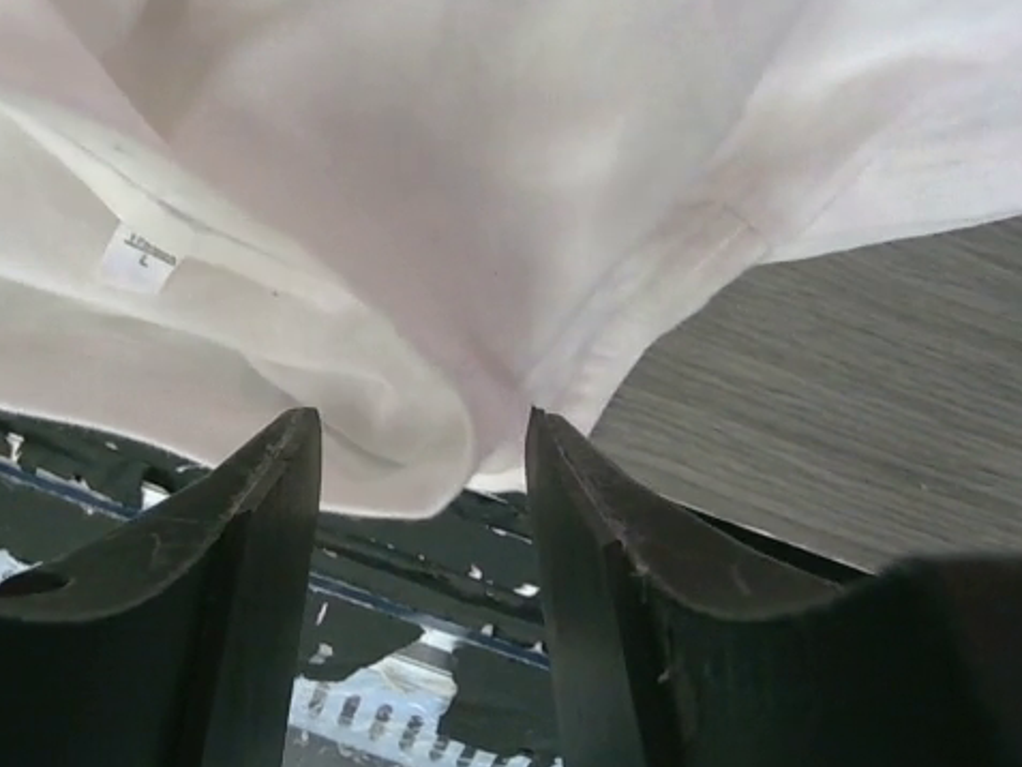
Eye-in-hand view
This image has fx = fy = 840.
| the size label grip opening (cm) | 1.3 |
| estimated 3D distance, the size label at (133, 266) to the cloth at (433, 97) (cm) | 7.1 |
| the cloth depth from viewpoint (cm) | 17.6 |
